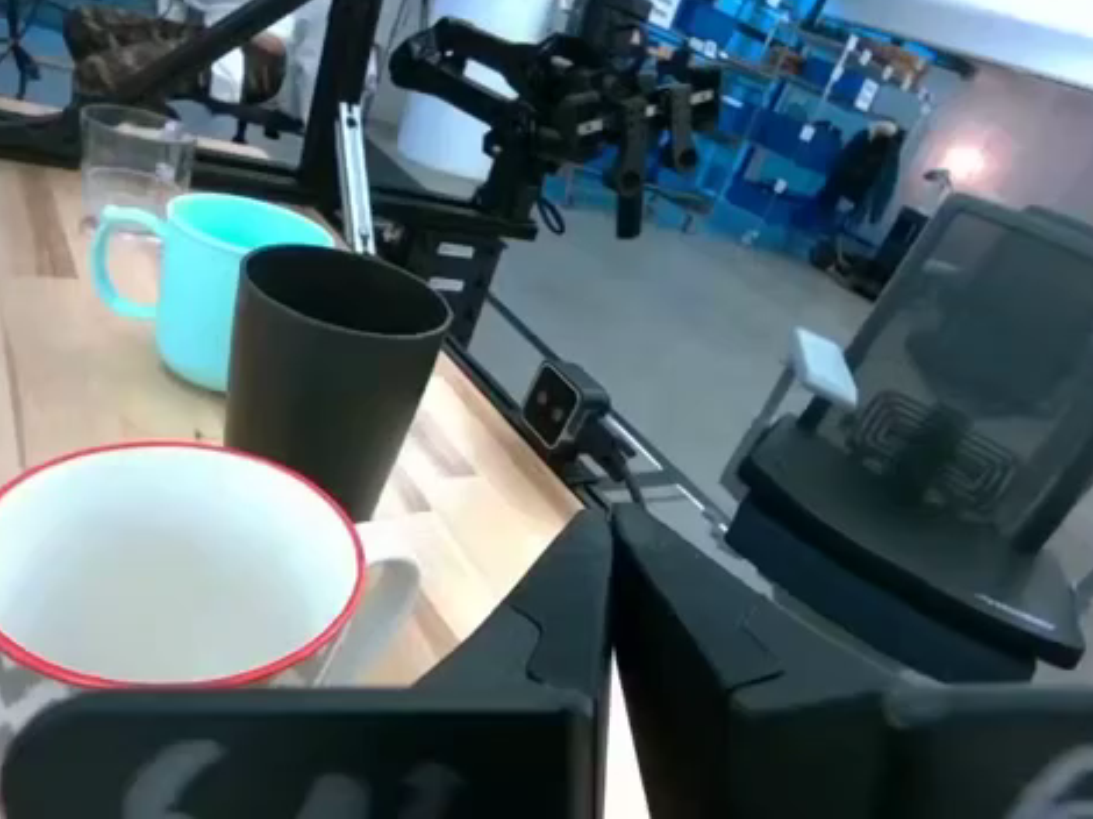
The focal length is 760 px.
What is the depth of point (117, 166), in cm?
53.3
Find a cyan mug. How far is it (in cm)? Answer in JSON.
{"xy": [194, 247], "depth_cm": 37.9}
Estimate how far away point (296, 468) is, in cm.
27.8
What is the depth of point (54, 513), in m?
0.18
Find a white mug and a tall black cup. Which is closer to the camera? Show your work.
White mug: pixel (138, 554), depth ~ 19.3 cm
Tall black cup: pixel (308, 408), depth ~ 26.3 cm
Depths: 19.3 < 26.3
Answer: white mug
